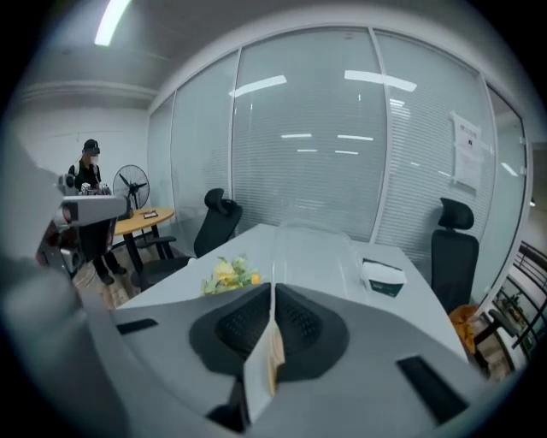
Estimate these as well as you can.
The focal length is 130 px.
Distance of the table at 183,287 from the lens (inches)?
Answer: 13.7 inches
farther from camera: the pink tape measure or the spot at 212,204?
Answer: not visible
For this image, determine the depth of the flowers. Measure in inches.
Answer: 13.0 inches
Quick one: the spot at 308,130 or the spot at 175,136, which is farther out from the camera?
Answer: the spot at 175,136
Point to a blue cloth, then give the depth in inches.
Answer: not in frame
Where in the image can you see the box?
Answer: 381,276
